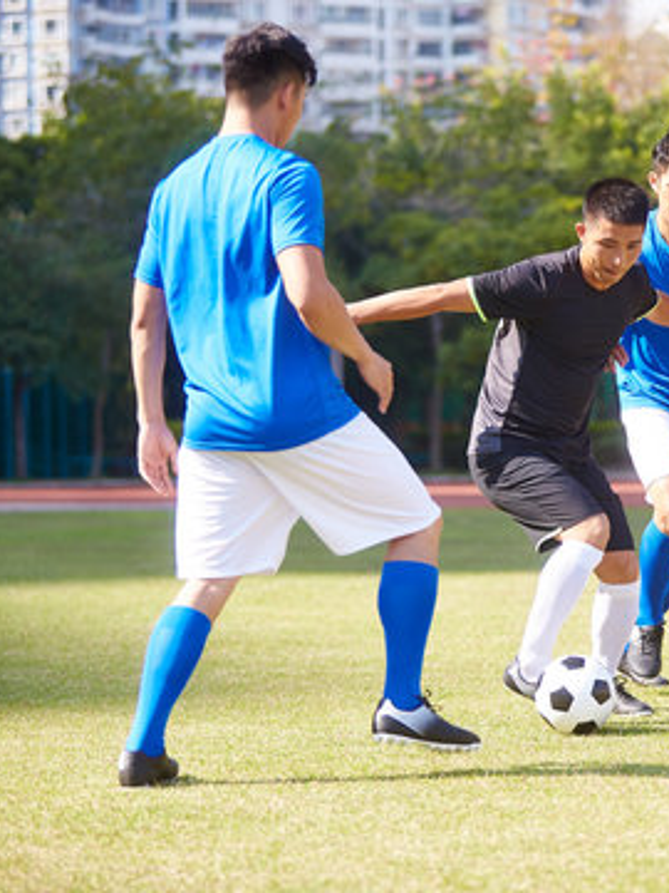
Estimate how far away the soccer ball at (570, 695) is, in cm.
586.3
